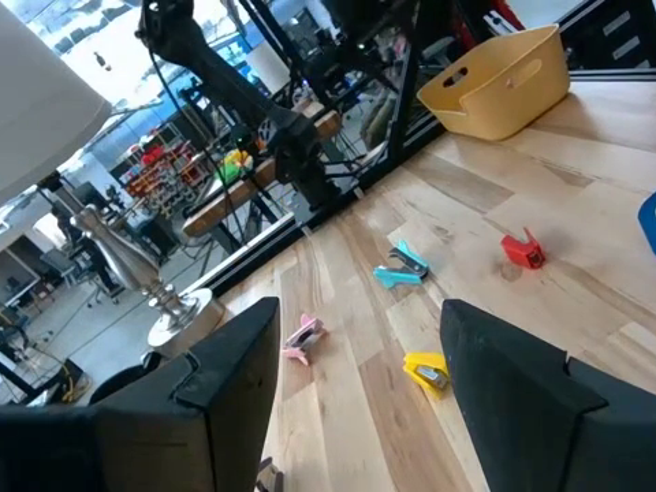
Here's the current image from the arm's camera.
Need depth of the point at (446,450) from the camera. Tell me briefly. About 27.0 centimeters.
Which is closer to the camera if you compare the point at (15,115) and the point at (260,111)? Tell me briefly. Going with the point at (15,115).
Farther one, the point at (425,440) or the point at (22,362)? Tell me briefly. The point at (22,362).
Given 650 centimeters, is the point at (100,53) nearer the camera than that? Reply YES or NO. YES
Measure how far the point at (22,362) and the point at (425,440) are from each other. Tell me briefly. They're about 427.2 centimeters apart.
Depth estimate for the point at (115,325), please. Tell me briefly. The camera is 375.9 centimeters from the point at (115,325).
